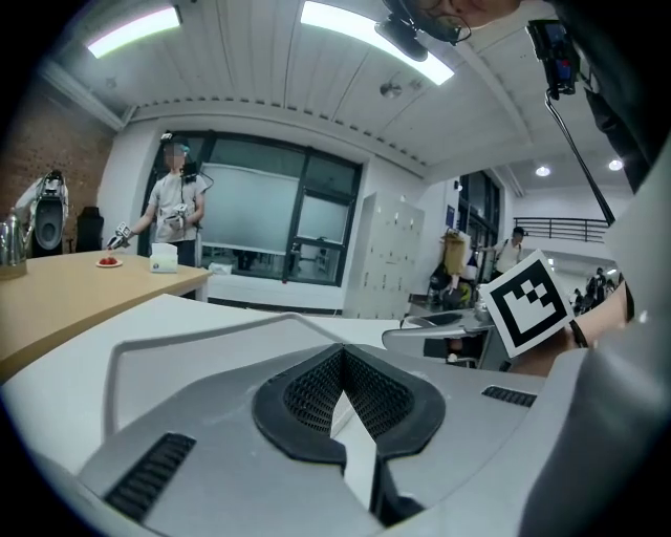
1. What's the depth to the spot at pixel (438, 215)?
approx. 287.9 centimeters
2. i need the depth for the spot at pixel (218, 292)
approx. 190.6 centimeters
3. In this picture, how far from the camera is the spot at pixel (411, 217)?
approx. 217.4 centimeters
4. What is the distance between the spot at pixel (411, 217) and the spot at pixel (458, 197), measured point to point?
approx. 214.1 centimeters
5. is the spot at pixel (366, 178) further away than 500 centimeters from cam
no
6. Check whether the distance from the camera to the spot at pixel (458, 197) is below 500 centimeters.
yes
